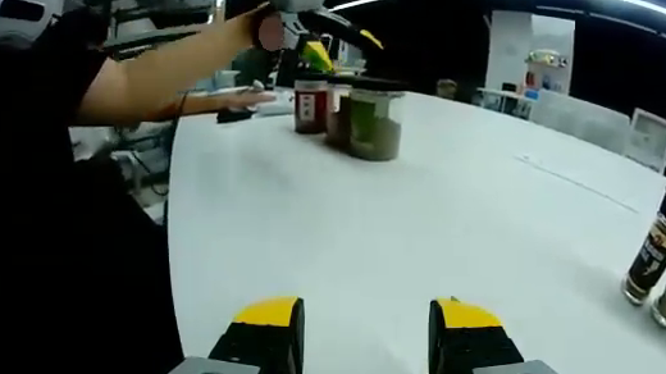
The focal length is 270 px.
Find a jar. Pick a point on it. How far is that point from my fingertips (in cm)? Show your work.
Where the fingertips would meet: at (387, 284), depth ≈ 12.8 cm
Jar: at (375, 96), depth ≈ 38.2 cm
Forward = object depth - fingertip depth = 38.2 - 12.8 = 25.4 cm
Right of the fingertips ≈ 0.4 cm
Down from the fingertips ≈ -16.7 cm
Total distance = √(forward² + right² + down²) = √(25.4² + 0.4² + (-16.7)²) = 30.4 cm
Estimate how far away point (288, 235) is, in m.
0.234
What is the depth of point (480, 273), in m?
0.197
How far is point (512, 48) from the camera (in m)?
4.090
